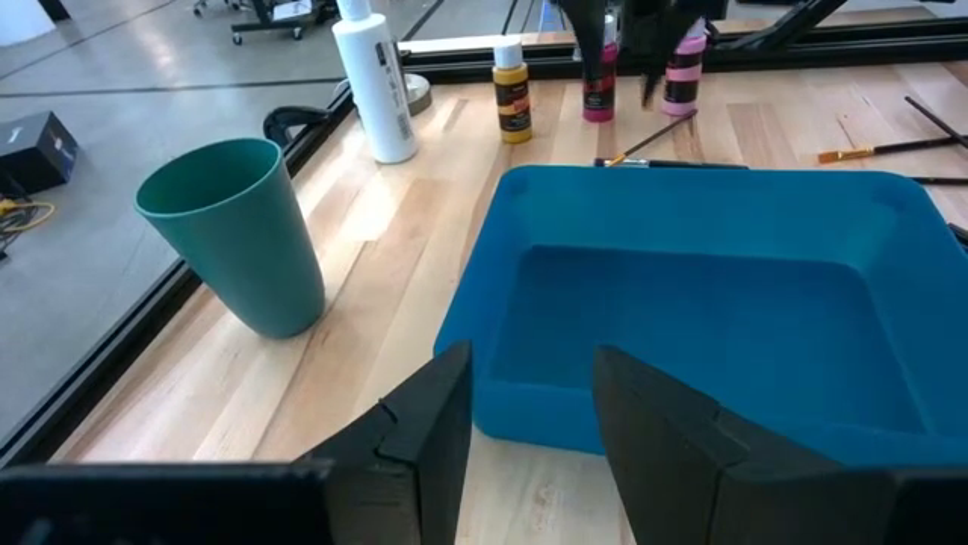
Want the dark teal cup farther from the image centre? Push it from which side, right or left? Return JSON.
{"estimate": "right"}

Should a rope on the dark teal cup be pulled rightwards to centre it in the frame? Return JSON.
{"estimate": "yes"}

